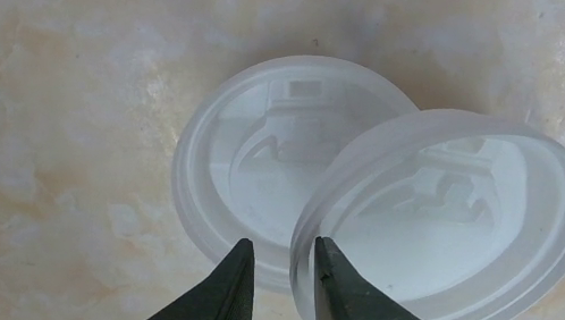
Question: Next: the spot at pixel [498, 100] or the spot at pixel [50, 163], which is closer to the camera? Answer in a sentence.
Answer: The spot at pixel [498, 100] is in front.

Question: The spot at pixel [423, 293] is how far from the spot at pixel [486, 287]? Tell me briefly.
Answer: About 1 in, straight-line.

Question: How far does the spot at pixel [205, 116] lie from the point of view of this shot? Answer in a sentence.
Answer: It's 7 in away.

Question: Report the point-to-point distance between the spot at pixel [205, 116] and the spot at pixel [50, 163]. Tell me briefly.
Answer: Looks like 3 in.

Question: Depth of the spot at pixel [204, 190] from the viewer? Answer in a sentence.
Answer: It's about 7 in away.

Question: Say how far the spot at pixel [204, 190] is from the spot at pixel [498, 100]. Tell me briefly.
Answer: About 4 in.

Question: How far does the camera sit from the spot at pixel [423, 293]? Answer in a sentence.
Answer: It's 7 in away.

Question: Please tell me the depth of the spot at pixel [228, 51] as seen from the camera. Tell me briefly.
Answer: Approximately 7 in.

